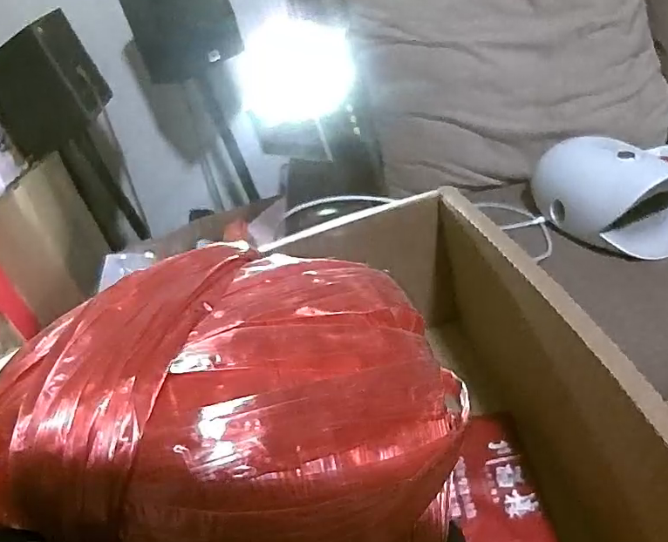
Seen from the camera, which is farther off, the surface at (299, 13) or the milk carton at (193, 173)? I'd need a view that shows the milk carton, and this one doesn't.
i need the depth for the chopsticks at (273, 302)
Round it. I can't see the chopsticks here.
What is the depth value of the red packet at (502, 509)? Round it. The camera is 25 cm from the red packet at (502, 509).
